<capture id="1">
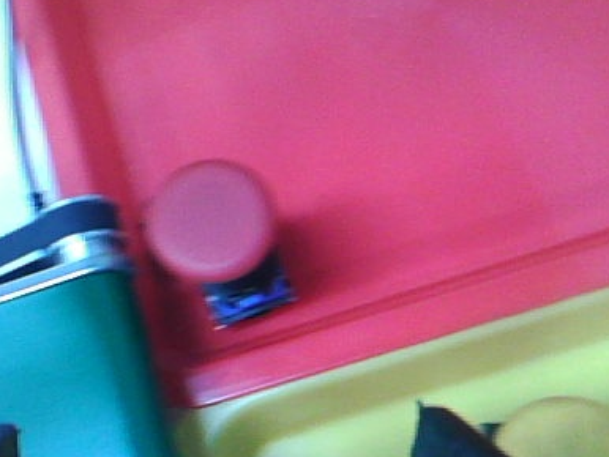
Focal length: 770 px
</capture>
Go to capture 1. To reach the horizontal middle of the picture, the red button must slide right.
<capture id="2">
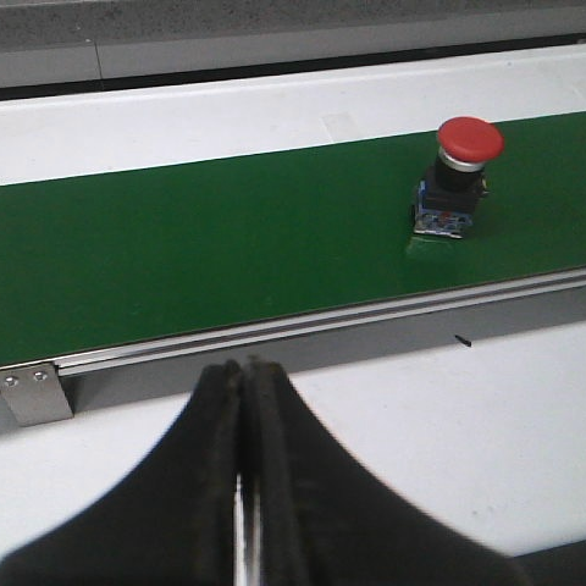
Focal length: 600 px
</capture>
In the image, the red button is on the right.
